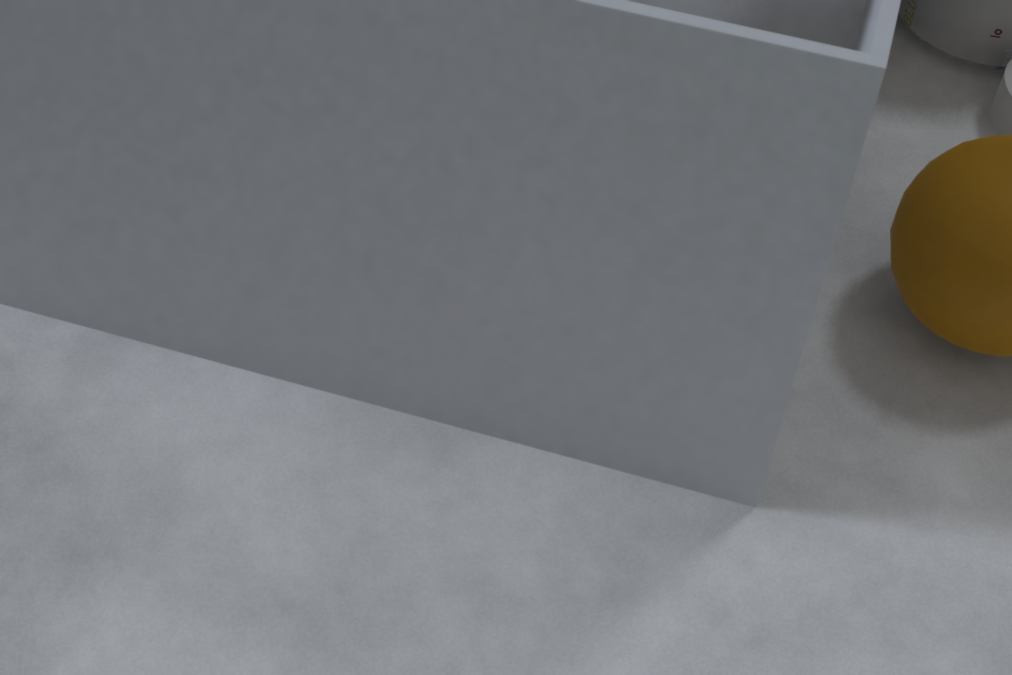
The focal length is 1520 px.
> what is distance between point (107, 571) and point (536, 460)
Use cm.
Around 13.2 centimeters.
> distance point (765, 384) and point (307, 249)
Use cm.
Around 13.6 centimeters.
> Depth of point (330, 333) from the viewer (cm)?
Around 46.3 centimeters.
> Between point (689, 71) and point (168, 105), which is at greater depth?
Point (168, 105).
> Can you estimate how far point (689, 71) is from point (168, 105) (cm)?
Around 14.7 centimeters.
